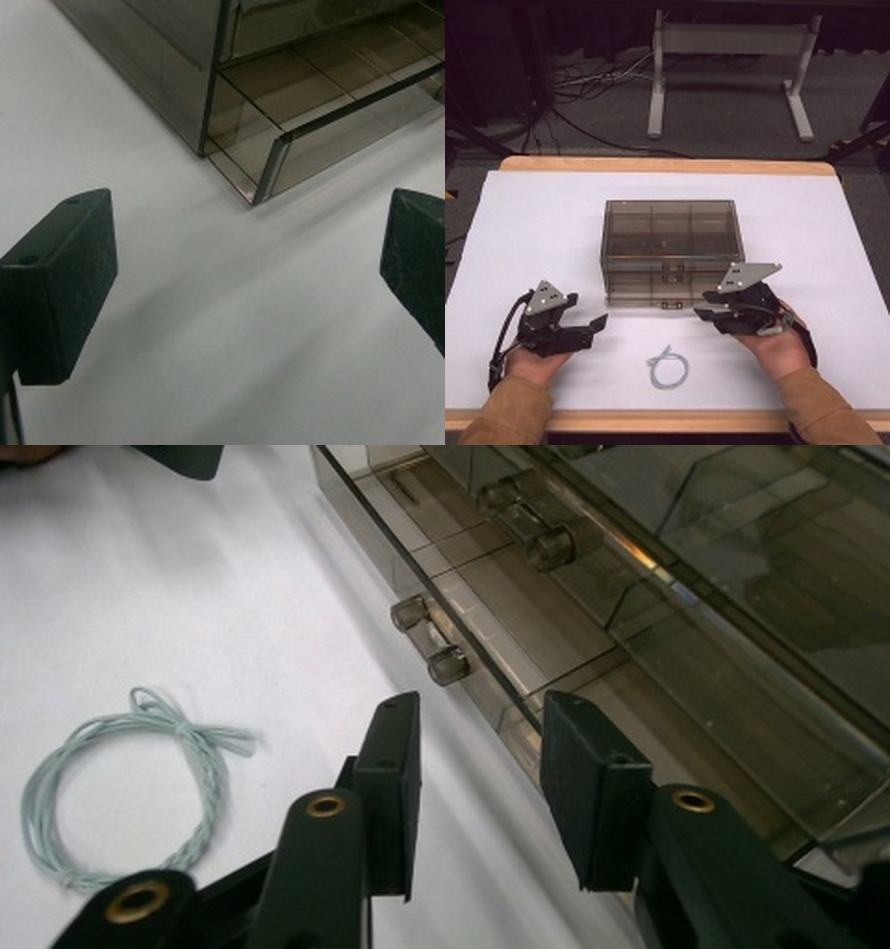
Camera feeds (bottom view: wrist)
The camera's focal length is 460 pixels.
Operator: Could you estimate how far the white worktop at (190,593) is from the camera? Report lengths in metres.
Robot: The depth is 0.185 m.
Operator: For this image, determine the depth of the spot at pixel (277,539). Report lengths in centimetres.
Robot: About 20.2 cm from the camera.
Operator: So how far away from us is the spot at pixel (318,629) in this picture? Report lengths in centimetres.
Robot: It's roughly 17.8 cm from the lens.
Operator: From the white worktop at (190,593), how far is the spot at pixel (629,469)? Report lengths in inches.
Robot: Best guess: 6.6 in.
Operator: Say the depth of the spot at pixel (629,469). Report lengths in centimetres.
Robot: About 10.1 cm.
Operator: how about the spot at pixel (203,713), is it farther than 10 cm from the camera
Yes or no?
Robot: Yes.
